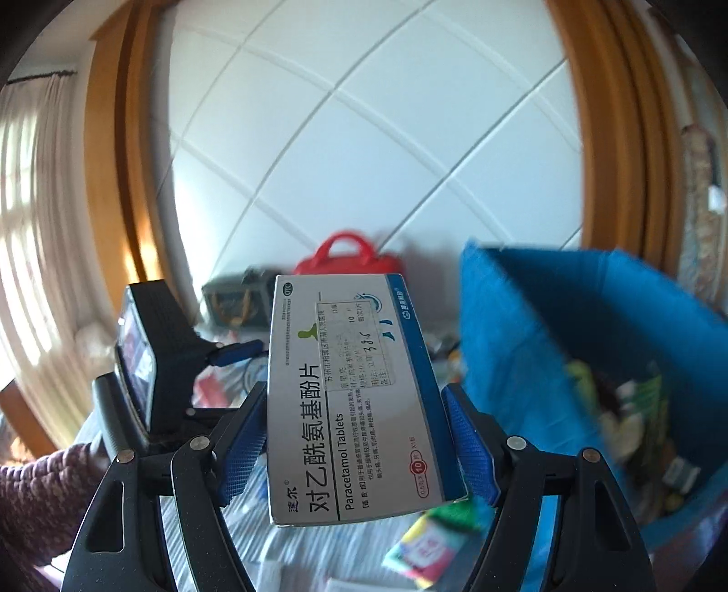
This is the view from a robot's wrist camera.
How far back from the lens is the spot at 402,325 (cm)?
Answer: 13.0 cm.
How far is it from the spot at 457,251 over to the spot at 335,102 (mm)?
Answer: 577 mm.
